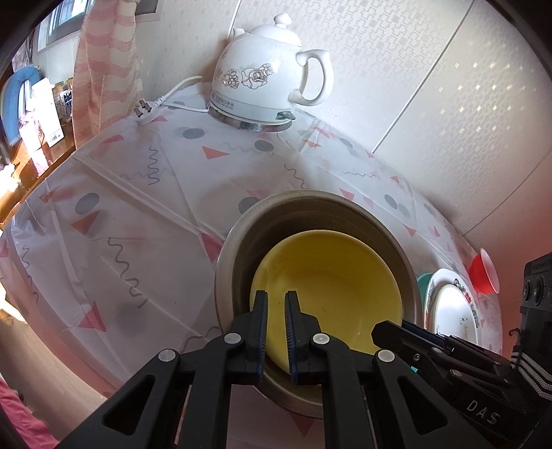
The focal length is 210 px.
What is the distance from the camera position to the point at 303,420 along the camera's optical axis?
125mm

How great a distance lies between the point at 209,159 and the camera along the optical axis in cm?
23.4

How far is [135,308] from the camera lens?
130 millimetres

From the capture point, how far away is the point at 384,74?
267mm

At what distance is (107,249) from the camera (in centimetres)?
14.3

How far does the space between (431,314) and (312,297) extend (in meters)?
0.153

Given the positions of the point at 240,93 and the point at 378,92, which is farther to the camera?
the point at 378,92

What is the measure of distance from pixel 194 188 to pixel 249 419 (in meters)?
0.217

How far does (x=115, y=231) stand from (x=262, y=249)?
0.449ft

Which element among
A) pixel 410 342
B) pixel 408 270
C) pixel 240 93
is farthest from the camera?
pixel 240 93

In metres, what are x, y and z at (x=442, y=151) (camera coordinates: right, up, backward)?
(0.373, 0.199, -0.328)

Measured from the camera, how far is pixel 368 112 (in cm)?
34.4

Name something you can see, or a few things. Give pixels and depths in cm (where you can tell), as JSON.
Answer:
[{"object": "yellow bowl", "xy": [331, 276], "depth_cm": 17.6}, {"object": "white ceramic kettle", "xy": [262, 76], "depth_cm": 22.1}, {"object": "red cup", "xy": [483, 273]}, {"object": "larger metal bowl", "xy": [311, 199], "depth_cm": 17.3}]

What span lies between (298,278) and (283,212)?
5.4 centimetres

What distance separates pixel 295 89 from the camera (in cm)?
25.2

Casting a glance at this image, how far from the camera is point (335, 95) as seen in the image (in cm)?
34.2

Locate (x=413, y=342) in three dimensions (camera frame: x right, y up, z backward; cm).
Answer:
(8.7, -6.3, -10.1)

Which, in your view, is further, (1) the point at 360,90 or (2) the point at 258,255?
(1) the point at 360,90
